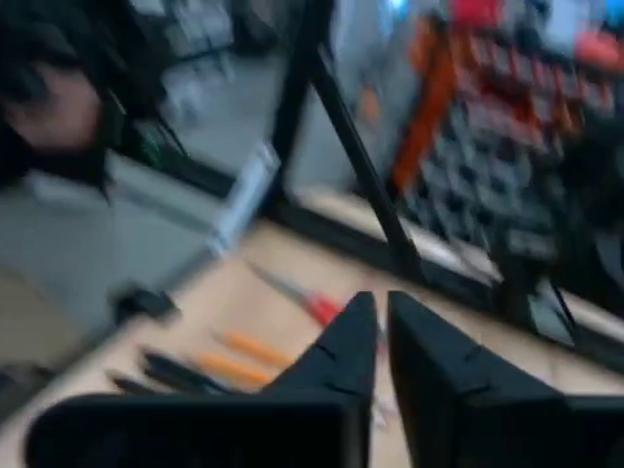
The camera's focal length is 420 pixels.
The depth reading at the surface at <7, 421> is 11.6 inches.
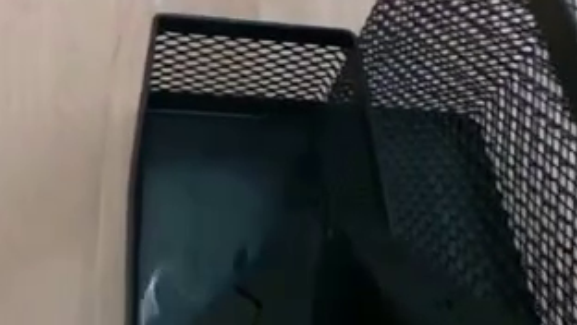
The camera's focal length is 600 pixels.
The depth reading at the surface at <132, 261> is 5.7 inches.
